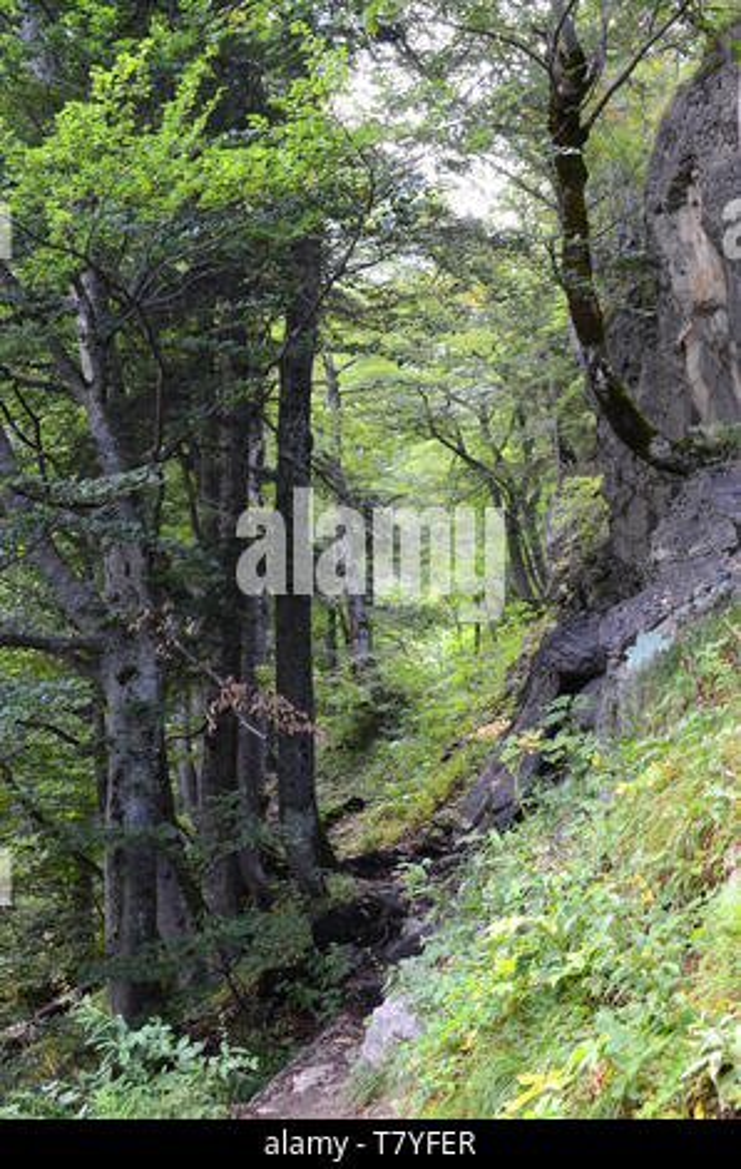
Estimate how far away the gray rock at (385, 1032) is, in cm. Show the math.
Edges: (361, 1061), (415, 1013)
True size ≈ 35.3 cm
Apparent size = √((415 - 361)² + (1061 - 1013)²) = 72 px
Focal length ≈ 920 px
Distance = focal length × true size / apparent size = 920 × 35.3 / 72 = 451.1 cm
